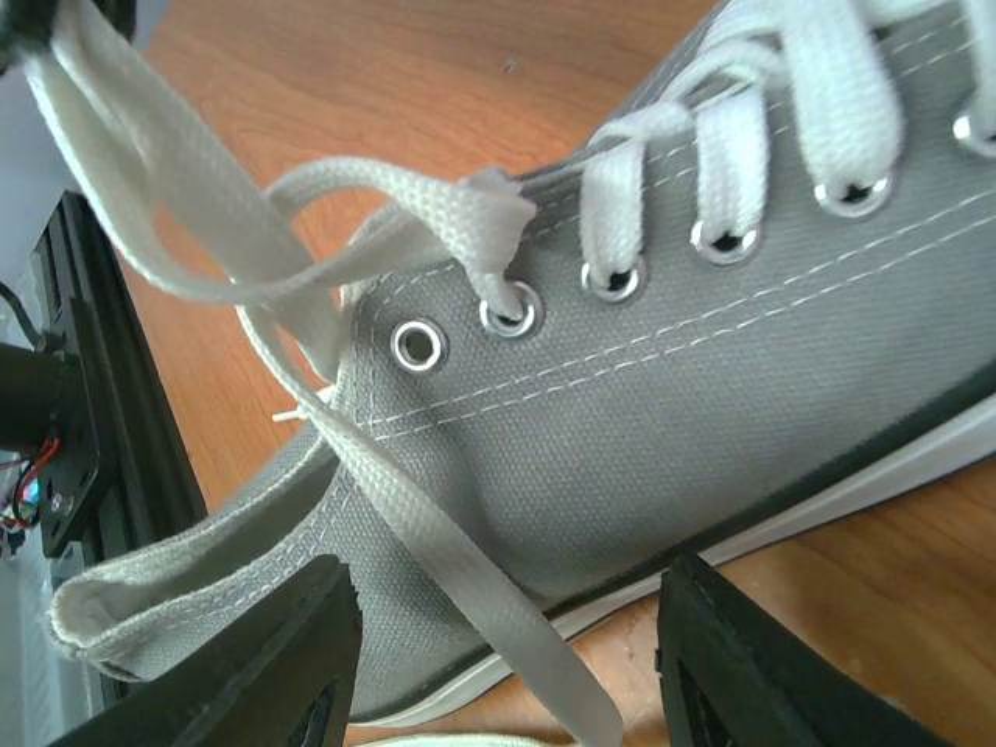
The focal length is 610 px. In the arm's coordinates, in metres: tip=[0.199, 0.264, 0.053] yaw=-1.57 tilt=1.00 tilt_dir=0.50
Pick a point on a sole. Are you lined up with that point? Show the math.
Sole: pixel (959, 442)
Going straight down, the gripper lands at: (518, 589)
Gap right in the image: about 0.062 m
Gap up in the image: about 0.018 m
Image right, in the arm's axes = (cos(yaw), sin(yaw)) = (cos(-1.57), sin(-1.57)) = (0.001, -1.000)
Image up, in the arm's axes = (-sin(yaw), cos(yaw)) = (1.000, 0.001)
Move = gap right * image right + gap up * image up = 0.062 * (0.001, -1.000) + 0.018 * (1.000, 0.001) = (0.018, -0.062) m
Target = tip + move = (0.199, 0.264) + (0.018, -0.062) = (0.217, 0.202) m
Distance to move = sqrt(0.018^2 + (-0.062)^2) = 0.065 m
Lined up (within 0.02 m)? 0.065 >= 0.02, so no
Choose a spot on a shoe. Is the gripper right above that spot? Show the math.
Shoe: pixel (704, 335)
Going straight down, the gripper lands at: (518, 589)
Gap right in the image: about 0.036 m
Gap up in the image: about 0.034 m
Image right, in the arm's axes = (cos(yaw), sin(yaw)) = (cos(-1.57), sin(-1.57)) = (0.001, -1.000)
Image up, in the arm's axes = (-sin(yaw), cos(yaw)) = (1.000, 0.001)
Move = gap right * image right + gap up * image up = 0.036 * (0.001, -1.000) + 0.034 * (1.000, 0.001) = (0.034, -0.036) m
Target = tip + move = (0.199, 0.264) + (0.034, -0.036) = (0.233, 0.228) m
Distance to move = sqrt(0.034^2 + (-0.036)^2) = 0.050 m
Lined up (within 0.02 m)? 0.050 >= 0.02, so no
